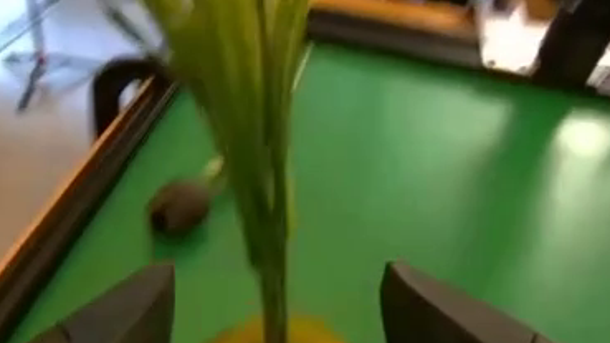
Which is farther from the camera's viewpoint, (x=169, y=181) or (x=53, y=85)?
(x=53, y=85)

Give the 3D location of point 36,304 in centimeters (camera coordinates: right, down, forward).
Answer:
(-15.6, 7.7, 29.1)

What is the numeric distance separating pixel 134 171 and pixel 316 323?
17.8cm

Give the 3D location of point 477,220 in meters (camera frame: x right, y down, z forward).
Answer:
(0.126, 0.037, 0.417)

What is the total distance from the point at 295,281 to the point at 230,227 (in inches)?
2.36

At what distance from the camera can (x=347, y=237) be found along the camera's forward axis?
0.380m

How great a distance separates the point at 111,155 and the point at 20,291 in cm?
13.5

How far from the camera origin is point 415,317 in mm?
91

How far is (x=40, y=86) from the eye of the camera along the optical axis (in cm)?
199.8

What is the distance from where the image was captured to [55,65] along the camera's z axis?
2.115 meters

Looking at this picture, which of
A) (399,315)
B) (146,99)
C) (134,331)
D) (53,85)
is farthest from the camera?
(53,85)

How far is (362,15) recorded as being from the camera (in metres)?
0.646

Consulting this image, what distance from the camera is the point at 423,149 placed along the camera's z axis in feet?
1.565

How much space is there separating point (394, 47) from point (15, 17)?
7.926ft

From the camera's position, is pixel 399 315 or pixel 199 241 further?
pixel 199 241

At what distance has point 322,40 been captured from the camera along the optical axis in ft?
1.980

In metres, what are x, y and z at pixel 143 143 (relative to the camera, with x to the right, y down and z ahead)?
(-0.130, -0.022, 0.417)

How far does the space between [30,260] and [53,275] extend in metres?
0.016

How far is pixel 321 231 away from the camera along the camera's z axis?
1.247 feet

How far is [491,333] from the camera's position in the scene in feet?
0.248

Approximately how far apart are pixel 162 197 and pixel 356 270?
0.445 ft

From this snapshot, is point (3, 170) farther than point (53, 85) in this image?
No

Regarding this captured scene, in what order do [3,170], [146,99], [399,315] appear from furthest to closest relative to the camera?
[3,170] > [146,99] > [399,315]
